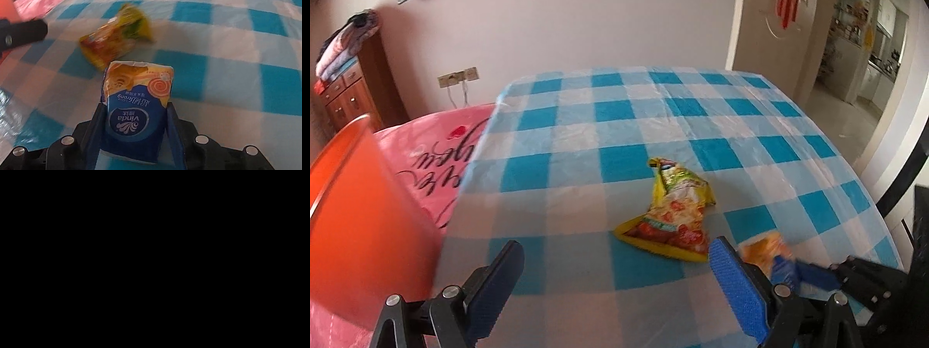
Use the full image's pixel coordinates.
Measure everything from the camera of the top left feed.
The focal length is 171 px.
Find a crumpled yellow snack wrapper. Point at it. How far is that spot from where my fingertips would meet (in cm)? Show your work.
Where the fingertips would meet: pixel (139, 112), depth ≈ 12.9 cm
Crumpled yellow snack wrapper: pixel (118, 34), depth ≈ 17.8 cm
Ahead = object depth - fingertip depth = 17.8 - 12.9 = 4.9 cm
Right of the fingertips ≈ -2.1 cm
Down from the fingertips ≈ -6.9 cm
Total distance = √(ahead² + right² + down²) = √(4.9² + (-2.1)² + (-6.9)²) = 8.7 cm
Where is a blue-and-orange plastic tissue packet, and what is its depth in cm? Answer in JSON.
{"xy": [136, 103], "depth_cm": 11.2}
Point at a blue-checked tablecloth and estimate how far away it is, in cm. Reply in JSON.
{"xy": [261, 47], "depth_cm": 15.8}
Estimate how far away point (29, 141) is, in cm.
14.0
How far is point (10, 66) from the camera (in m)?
0.241
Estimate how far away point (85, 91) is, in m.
0.171
